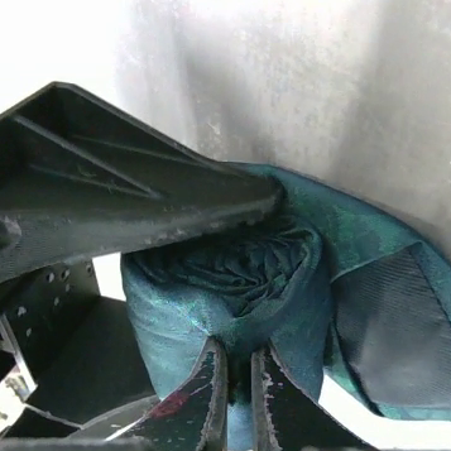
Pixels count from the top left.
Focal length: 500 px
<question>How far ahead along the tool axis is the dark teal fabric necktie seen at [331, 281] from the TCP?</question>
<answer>Still 0.6 inches.</answer>
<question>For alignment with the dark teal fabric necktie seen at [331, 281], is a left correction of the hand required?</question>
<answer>no</answer>
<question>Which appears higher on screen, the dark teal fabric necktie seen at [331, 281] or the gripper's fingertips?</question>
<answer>The dark teal fabric necktie seen at [331, 281] is higher in the photo.</answer>
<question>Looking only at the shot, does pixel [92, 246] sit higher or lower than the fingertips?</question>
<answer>Pixel [92, 246] is higher in the shot.</answer>
